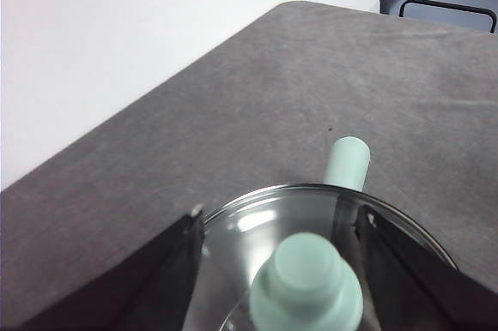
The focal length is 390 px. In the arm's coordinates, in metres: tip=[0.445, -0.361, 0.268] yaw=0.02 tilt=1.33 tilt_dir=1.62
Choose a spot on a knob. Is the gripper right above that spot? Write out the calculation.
Knob: pixel (306, 280)
Spot straight below the gripper: (302, 320)
Gap right in the picture ≈ 0.003 m
Gap up in the picture ≈ 0.010 m
Picture right, in the arm's axes = (cos(yaw), sin(yaw)) = (cos(0.02), sin(0.02)) = (1.000, 0.020)
Picture up, in the arm's axes = (-sin(yaw), cos(yaw)) = (-0.020, 1.000)
Move = gap right × picture right + gap up × picture up = 0.003 × (1.000, 0.020) + 0.010 × (-0.020, 1.000) = (0.003, 0.010) m
New position = tip + move = (0.445, -0.361) + (0.003, 0.010) = (0.448, -0.351) m
Distance to move = √(0.003² + 0.010²) = 0.010 m
Lined up (within 0.02 m)? 0.010 < 0.02, so yes
